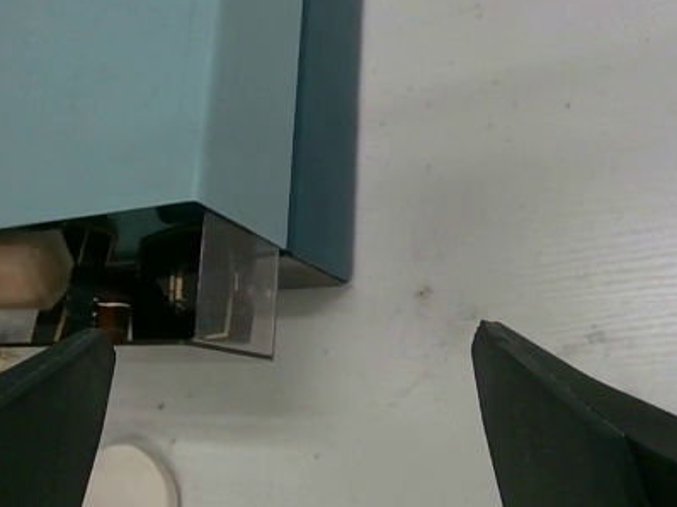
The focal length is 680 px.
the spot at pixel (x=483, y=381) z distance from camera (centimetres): 14.2
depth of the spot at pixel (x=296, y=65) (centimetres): 36.9
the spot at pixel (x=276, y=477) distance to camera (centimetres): 40.9
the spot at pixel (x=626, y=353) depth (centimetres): 34.6
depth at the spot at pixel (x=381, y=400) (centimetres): 39.4
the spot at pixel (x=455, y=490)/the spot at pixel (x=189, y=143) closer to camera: spot at pixel (x=189, y=143)
